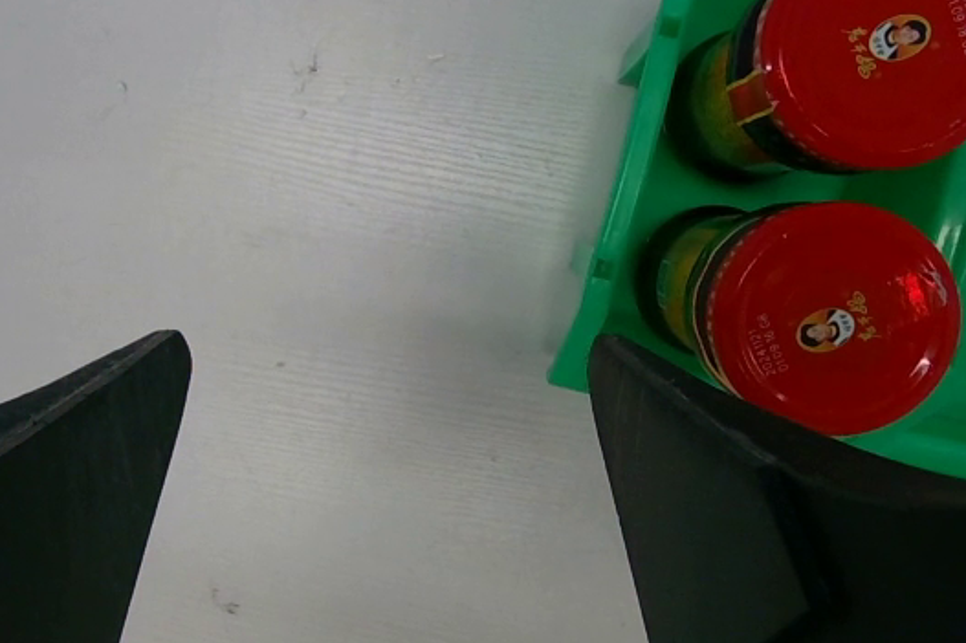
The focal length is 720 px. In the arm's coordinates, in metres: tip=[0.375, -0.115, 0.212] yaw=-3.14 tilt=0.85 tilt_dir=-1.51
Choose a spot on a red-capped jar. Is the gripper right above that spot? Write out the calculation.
Red-capped jar: at (867, 63)
Going straight down, the gripper lands at: (429, 288)
Offset right in the picture: about 0.124 m
Offset up in the picture: about 0.072 m
Picture right, in the arm's axes = (cos(yaw), sin(yaw)) = (cos(-3.14), sin(-3.14)) = (-1.000, -0.002)
Picture up, in the arm's axes = (-sin(yaw), cos(yaw)) = (0.002, -1.000)
Move = offset right * picture right + offset up * picture up = 0.124 * (-1.000, -0.002) + 0.072 * (0.002, -1.000) = (-0.124, -0.072) m
Goal = tip + move = (0.375, -0.115) + (-0.124, -0.072) = (0.251, -0.187) m
Length of the move = sqrt((-0.124)^2 + (-0.072)^2) = 0.143 m
Lined up (within 0.02 m)? 0.143 >= 0.02, so no
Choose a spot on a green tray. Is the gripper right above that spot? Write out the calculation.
Green tray: at (954, 198)
Going straight down, the gripper lands at: (429, 288)
Offset right in the picture: about 0.185 m
Offset up in the picture: about 0.039 m
Picture right, in the arm's axes = (cos(yaw), sin(yaw)) = (cos(-3.14), sin(-3.14)) = (-1.000, -0.002)
Picture up, in the arm's axes = (-sin(yaw), cos(yaw)) = (0.002, -1.000)
Move = offset right * picture right + offset up * picture up = 0.185 * (-1.000, -0.002) + 0.039 * (0.002, -1.000) = (-0.185, -0.039) m
Goal = tip + move = (0.375, -0.115) + (-0.185, -0.039) = (0.190, -0.154) m
Length of the move = sqrt((-0.185)^2 + (-0.039)^2) = 0.189 m
Lined up (within 0.02 m)? 0.189 >= 0.02, so no
